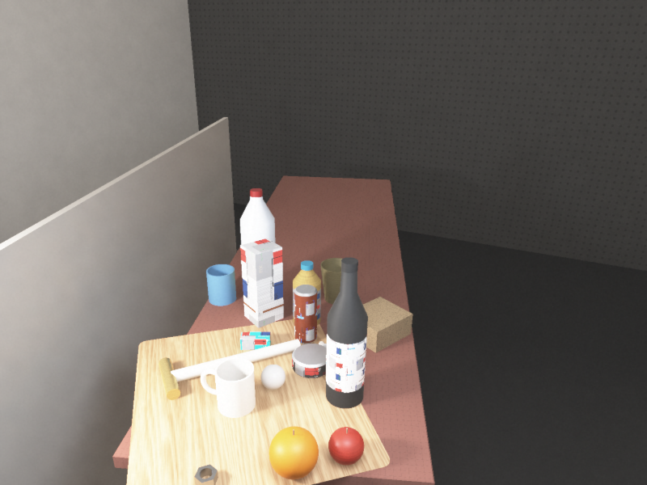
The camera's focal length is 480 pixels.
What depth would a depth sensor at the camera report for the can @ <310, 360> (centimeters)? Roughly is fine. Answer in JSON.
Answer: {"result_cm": 102}
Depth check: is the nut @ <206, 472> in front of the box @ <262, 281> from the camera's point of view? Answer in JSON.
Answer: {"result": true}
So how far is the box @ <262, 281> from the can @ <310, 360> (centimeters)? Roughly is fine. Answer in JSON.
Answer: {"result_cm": 24}
